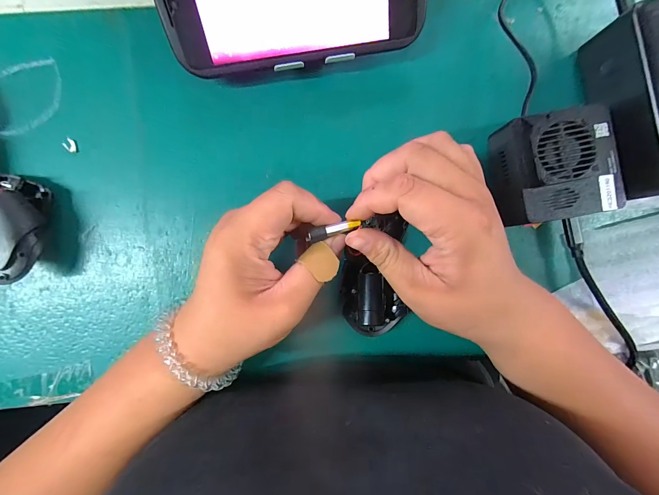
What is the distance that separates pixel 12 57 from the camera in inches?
9.37

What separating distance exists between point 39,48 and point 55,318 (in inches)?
8.18

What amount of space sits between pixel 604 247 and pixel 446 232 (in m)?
0.193

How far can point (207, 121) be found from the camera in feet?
0.798

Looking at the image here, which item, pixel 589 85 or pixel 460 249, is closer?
pixel 460 249

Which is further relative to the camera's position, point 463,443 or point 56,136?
point 56,136

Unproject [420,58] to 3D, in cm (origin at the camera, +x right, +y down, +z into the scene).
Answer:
(7.2, -15.0, 24.4)

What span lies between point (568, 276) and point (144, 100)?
36.6 centimetres

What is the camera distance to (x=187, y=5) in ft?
0.647

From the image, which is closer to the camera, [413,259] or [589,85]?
[413,259]

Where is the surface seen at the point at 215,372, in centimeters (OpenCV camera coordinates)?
(-6.6, 7.3, 17.9)

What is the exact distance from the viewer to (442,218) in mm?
145

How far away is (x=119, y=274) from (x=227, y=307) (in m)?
0.138

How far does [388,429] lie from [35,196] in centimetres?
28.8

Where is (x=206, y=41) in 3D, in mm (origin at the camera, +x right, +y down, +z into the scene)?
(-83, -139, 208)

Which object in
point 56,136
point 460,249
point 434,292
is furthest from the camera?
point 56,136

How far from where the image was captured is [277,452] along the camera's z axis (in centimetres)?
14.5

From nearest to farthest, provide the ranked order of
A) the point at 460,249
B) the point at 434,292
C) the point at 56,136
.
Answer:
the point at 460,249
the point at 434,292
the point at 56,136

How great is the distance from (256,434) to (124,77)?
26.7 centimetres

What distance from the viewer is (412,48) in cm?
24.6

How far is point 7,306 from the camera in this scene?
9.34 inches

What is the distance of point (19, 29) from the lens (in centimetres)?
23.7

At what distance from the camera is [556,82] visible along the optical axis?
0.835ft
